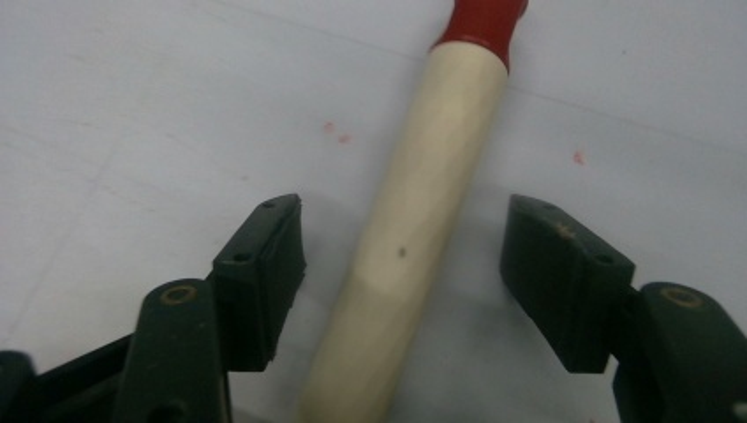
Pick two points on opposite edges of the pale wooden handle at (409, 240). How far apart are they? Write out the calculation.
Real size ~ 2.1 cm
Opposite edges: (367, 225), (442, 253)
Size in the image = sqrt((442 - 367)**2 + (253 - 225)**2) = 80 px
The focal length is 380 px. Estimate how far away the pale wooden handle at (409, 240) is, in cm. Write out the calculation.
Depth = focal length * real size / size in the image = 380 * 2.1 / 80 = 10.0 cm
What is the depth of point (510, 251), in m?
0.09
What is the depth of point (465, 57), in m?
0.10
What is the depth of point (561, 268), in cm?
7.3
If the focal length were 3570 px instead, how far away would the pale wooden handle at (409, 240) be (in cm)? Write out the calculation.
Depth = focal length * real size / size in the image = 3570 * 2.1 / 80 = 93.7 cm
